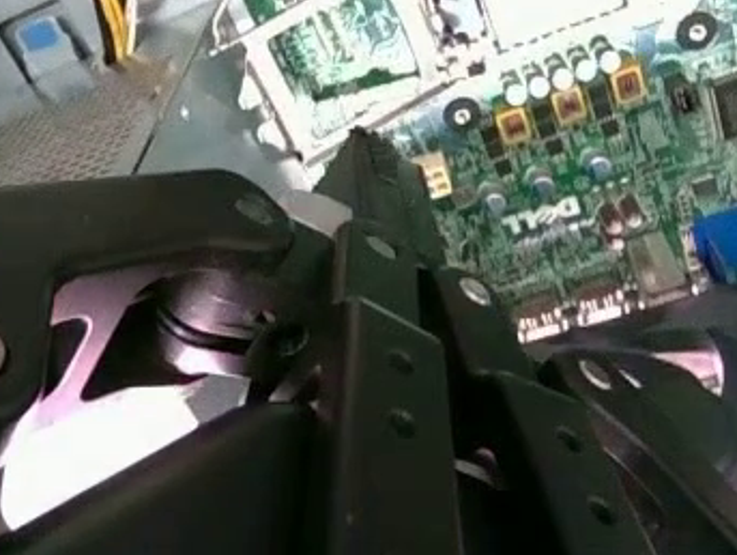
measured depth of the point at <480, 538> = 8.9 cm
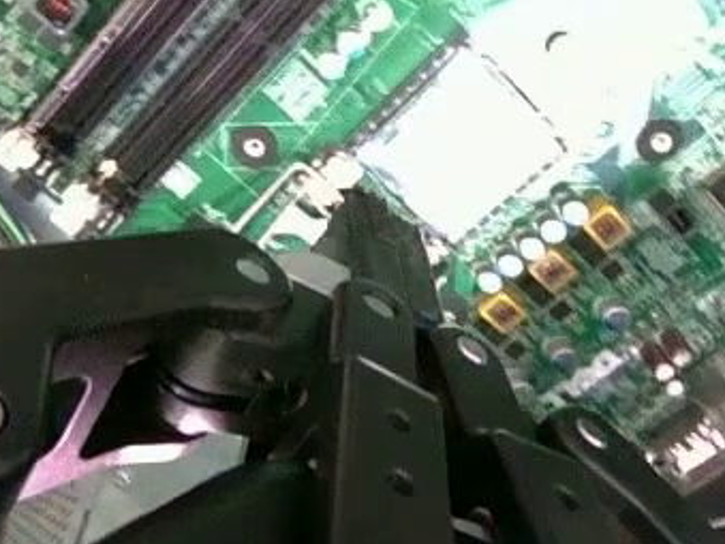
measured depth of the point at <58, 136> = 20.6 cm
